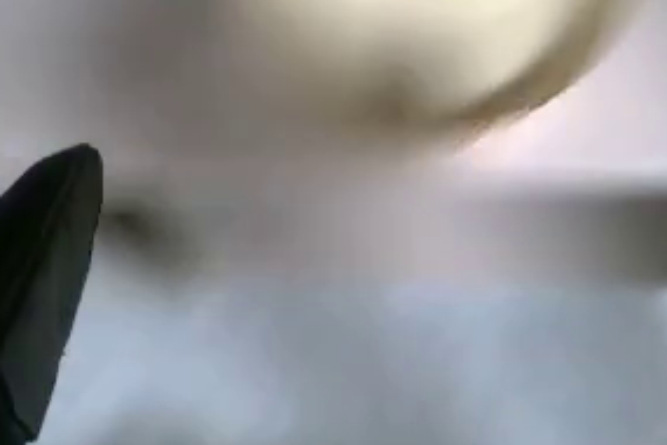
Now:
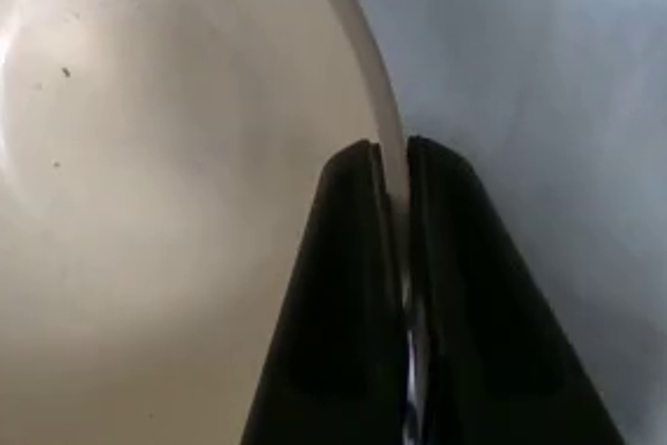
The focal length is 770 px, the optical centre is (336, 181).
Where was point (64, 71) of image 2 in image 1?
out of view
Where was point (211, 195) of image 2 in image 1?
out of view
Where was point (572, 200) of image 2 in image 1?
out of view
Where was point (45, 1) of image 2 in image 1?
out of view
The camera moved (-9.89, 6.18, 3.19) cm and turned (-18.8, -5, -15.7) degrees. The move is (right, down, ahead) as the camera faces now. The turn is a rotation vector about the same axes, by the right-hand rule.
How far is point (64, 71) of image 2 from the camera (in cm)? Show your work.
Match in image 1: out of view, so can't triangulate
Depth ~ 17.7 cm
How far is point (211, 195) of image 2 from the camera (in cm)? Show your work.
Match in image 1: out of view, so can't triangulate
Depth ~ 17.6 cm
